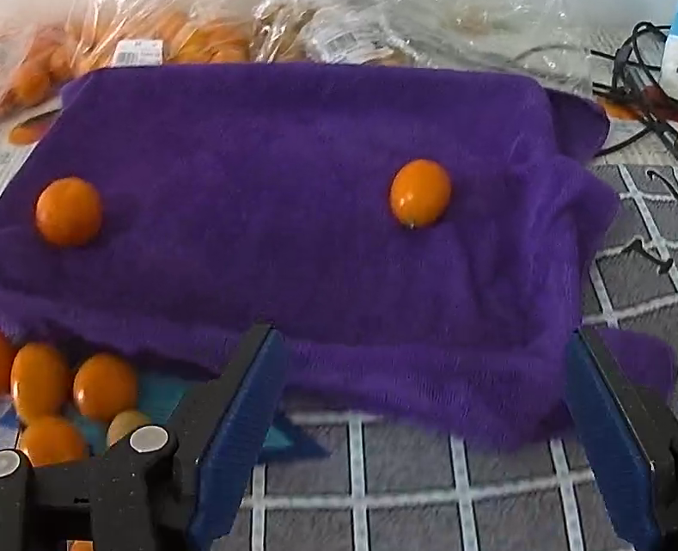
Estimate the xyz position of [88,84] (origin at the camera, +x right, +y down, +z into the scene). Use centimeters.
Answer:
(-19.5, -13.5, 35.1)

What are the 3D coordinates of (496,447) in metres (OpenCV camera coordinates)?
(0.064, 0.075, 0.213)

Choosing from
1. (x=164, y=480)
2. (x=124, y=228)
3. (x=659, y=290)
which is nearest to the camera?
(x=164, y=480)

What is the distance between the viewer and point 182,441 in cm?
8.1

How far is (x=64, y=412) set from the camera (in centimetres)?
23.3

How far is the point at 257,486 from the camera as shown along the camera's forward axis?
0.217 metres

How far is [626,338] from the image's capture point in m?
0.196

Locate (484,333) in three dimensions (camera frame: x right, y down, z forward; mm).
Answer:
(67, 28, 241)

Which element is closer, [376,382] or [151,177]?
[376,382]

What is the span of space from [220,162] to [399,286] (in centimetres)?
14.9

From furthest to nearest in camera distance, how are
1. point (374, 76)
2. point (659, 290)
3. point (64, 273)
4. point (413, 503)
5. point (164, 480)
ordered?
point (374, 76)
point (64, 273)
point (659, 290)
point (413, 503)
point (164, 480)

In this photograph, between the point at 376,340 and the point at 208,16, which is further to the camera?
the point at 208,16

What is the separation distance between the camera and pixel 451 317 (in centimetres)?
24.8

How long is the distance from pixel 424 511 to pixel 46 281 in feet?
0.751

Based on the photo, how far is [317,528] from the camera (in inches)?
7.99

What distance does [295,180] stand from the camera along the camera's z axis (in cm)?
31.7

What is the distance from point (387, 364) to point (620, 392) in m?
0.130

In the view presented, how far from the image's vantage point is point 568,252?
0.228 m

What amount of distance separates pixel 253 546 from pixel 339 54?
0.312m

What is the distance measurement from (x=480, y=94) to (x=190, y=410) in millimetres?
290

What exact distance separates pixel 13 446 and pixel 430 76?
0.331 m

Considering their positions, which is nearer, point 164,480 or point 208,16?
point 164,480

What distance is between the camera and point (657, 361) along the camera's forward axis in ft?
0.629
